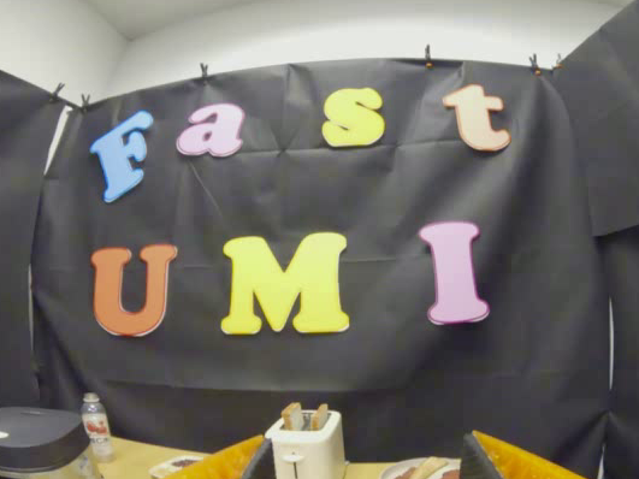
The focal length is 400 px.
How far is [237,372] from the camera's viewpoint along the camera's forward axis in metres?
0.984

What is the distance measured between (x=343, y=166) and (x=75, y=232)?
95.5 cm

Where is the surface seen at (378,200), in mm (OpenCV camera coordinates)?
(170, -131, 1125)

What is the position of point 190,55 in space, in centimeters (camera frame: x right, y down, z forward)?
(-67.6, -108.8, 172.4)

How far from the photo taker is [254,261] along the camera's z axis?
109.5 cm

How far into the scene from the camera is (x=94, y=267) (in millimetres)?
1134

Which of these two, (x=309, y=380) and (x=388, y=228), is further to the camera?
(x=388, y=228)

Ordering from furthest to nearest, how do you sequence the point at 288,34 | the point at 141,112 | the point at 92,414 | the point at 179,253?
the point at 288,34 > the point at 141,112 > the point at 179,253 > the point at 92,414

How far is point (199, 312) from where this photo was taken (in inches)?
41.50

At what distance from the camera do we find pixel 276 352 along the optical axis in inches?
39.24

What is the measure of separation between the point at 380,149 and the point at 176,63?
1316 mm

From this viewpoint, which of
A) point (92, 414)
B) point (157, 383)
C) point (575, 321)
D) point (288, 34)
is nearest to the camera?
point (92, 414)

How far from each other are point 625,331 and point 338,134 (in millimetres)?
1079

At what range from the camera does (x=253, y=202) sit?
1.157m

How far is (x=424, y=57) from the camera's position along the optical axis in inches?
50.72

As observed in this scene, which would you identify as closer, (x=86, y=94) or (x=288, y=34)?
(x=86, y=94)

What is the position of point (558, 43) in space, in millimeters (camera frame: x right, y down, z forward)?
(1042, -1080, 1325)

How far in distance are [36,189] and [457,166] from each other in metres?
1.494

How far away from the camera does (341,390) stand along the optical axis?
36.90 inches

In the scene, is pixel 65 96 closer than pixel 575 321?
No

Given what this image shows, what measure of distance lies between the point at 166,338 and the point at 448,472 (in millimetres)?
844

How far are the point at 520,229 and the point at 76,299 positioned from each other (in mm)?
1414

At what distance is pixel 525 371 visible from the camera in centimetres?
88.0
